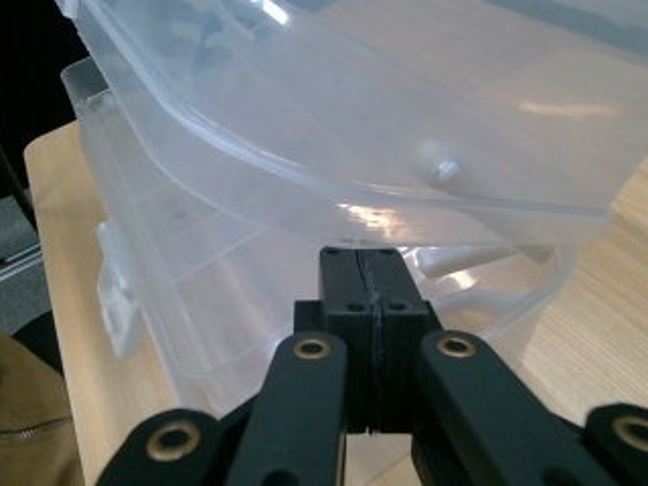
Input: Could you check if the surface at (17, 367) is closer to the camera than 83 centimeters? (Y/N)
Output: Y.
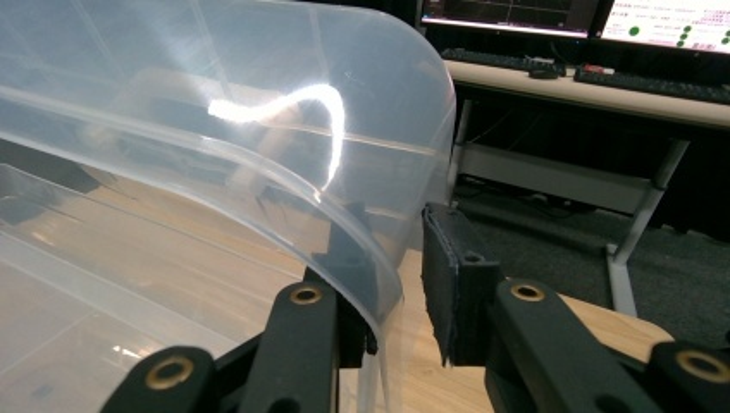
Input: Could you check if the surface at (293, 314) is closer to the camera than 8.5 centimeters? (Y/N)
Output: Y.
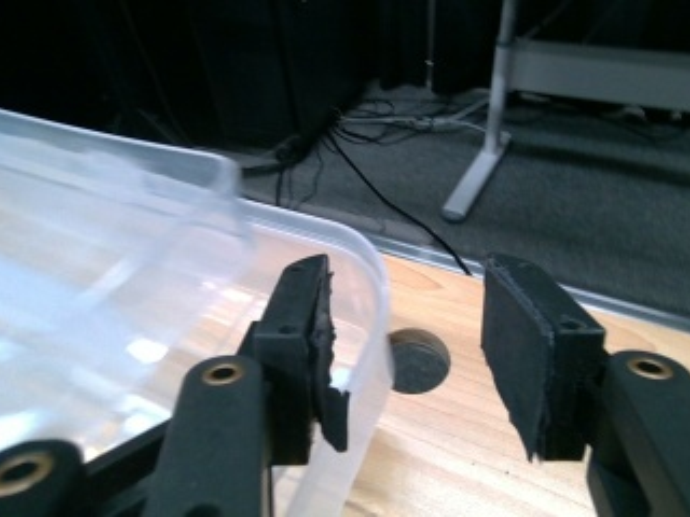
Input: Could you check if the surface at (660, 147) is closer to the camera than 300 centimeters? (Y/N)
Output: Y.
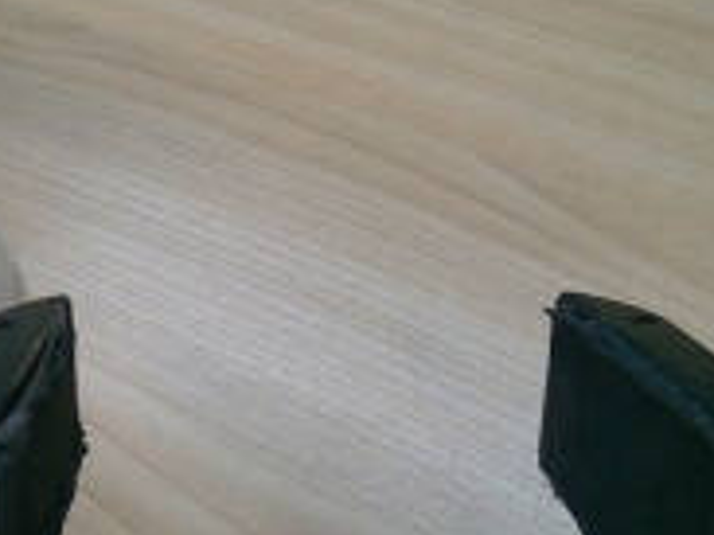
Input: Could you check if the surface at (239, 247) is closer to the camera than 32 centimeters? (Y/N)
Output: Y.
